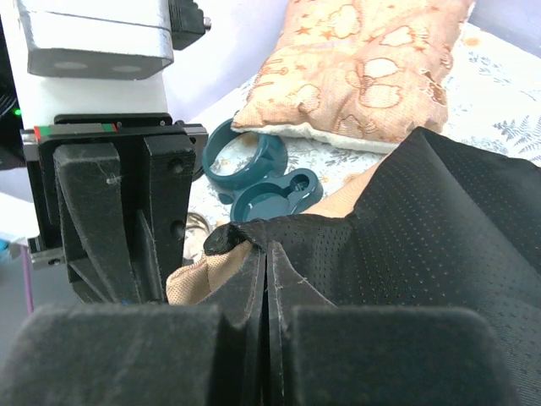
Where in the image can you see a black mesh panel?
(439, 220)

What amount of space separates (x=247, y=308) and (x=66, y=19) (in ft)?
0.318

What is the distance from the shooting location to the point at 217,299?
0.083 metres

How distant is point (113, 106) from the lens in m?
0.143

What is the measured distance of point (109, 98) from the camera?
0.140m

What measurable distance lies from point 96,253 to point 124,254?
1.1cm

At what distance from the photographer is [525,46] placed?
55.9 centimetres

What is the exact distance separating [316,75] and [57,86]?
47.4cm

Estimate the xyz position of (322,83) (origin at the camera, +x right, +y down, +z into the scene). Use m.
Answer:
(0.083, -0.198, 0.531)

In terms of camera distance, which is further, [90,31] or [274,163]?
[274,163]

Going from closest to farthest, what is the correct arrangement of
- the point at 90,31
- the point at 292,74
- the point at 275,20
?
1. the point at 90,31
2. the point at 292,74
3. the point at 275,20

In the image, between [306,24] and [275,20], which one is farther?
[275,20]

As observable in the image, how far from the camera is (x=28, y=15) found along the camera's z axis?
0.093 m

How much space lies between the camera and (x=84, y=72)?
0.121 m

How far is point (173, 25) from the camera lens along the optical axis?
11.2cm

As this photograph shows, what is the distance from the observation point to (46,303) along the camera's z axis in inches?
26.22

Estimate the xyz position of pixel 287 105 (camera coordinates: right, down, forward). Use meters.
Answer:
(0.027, -0.163, 0.534)

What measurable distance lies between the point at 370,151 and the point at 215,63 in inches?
16.34
